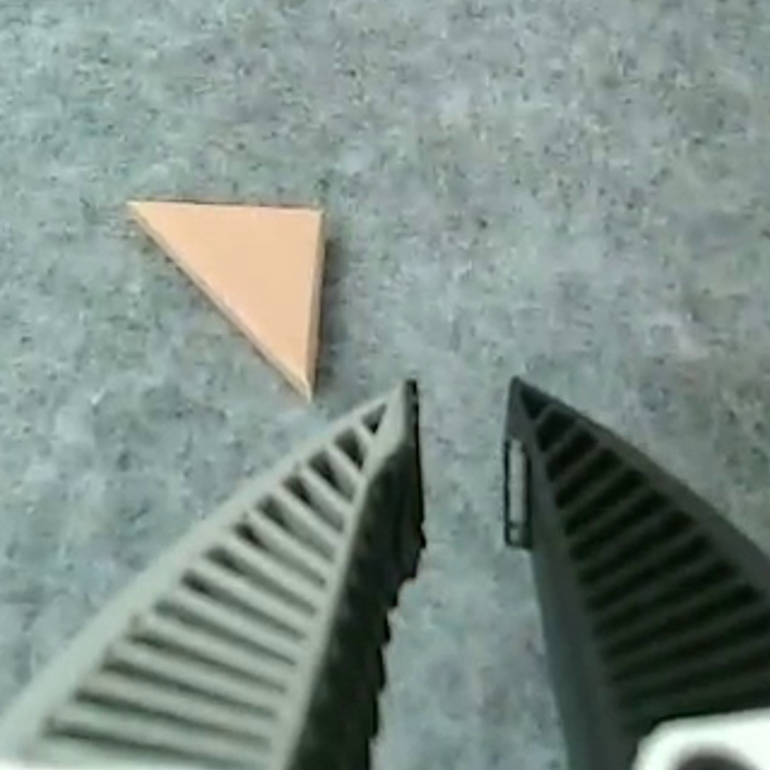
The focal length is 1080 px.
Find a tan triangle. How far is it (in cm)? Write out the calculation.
Pixel: (256, 256)
Opposite edges: (218, 303), (315, 210)
Size in pixels = sqrt((315 - 218)^2 + (303 - 210)^2) = 134 px
Physical size: about 2.4 cm
Distance = focal length * physical size / size in pixels = 1080 * 2.4 / 134 = 19.3 cm
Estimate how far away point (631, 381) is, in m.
0.188
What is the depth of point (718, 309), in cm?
19.4
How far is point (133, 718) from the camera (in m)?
0.081
